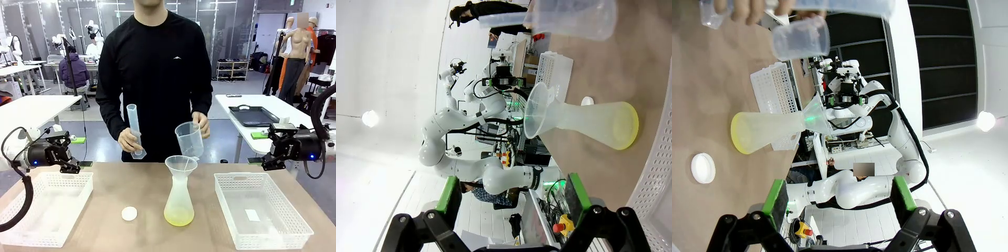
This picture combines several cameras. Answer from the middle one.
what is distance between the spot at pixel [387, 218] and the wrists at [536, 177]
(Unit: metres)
Straight line: 2.688 m.

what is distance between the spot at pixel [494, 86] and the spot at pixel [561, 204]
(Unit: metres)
Straight line: 0.652 m.

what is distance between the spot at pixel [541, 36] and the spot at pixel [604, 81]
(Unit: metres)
Straight line: 4.031 m.

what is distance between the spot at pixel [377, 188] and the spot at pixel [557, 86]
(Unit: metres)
Straight line: 3.585 m.

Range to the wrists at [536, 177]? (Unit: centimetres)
About 91.3 cm.

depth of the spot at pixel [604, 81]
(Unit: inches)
Around 17.8 in.

